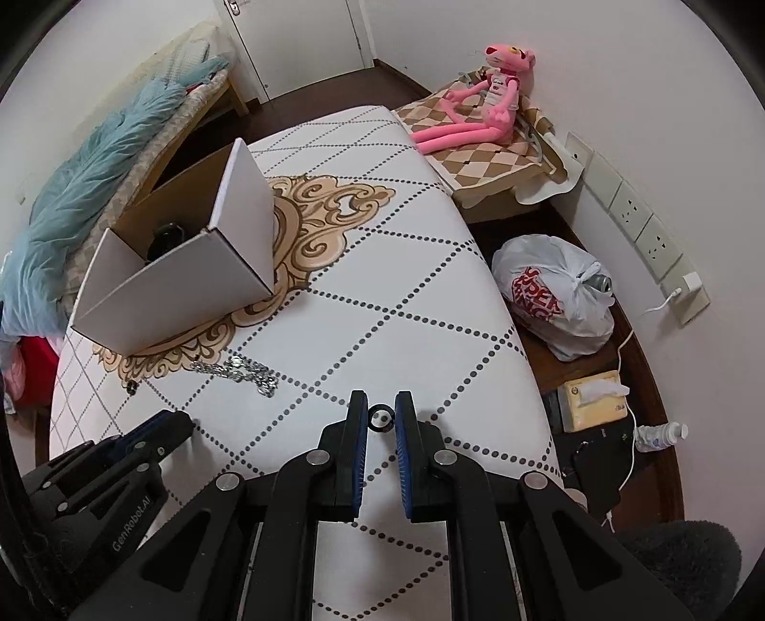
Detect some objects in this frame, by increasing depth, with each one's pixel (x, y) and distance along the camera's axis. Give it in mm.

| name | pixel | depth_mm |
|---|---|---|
| white cardboard box | [182, 260] | 137 |
| silver chain | [238, 369] | 172 |
| small black object | [169, 237] | 224 |
| small black object | [600, 484] | 388 |
| white power outlet | [603, 181] | 406 |
| white plastic bag | [543, 278] | 432 |
| white power outlet | [580, 151] | 432 |
| pink panther plush toy | [500, 106] | 447 |

